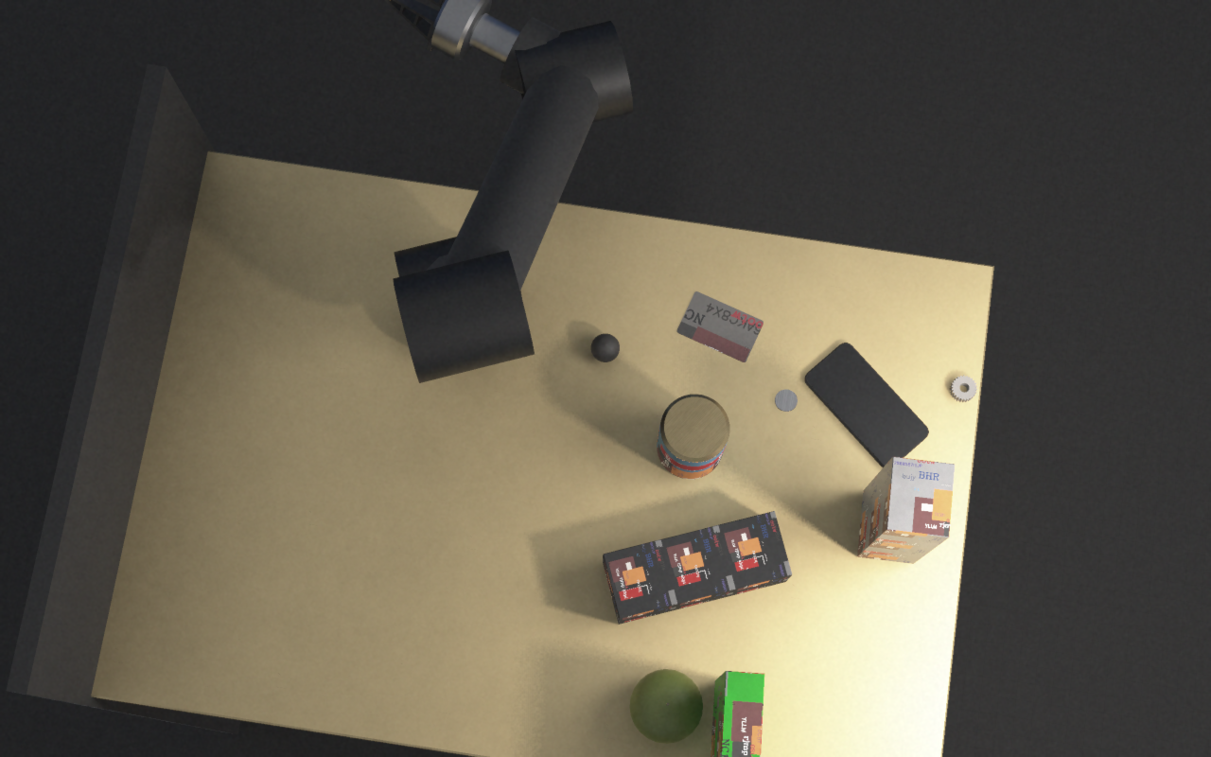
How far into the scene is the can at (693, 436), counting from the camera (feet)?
It's 6.2 ft away.
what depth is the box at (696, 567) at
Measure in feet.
Close to 6.3 ft.
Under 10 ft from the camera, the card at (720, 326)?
Yes
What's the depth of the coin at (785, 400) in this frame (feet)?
Depth: 6.6 ft.
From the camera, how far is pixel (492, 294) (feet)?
Roughly 5.5 ft from the viewpoint.
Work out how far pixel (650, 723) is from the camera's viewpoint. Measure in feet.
Maybe 6.1 ft.
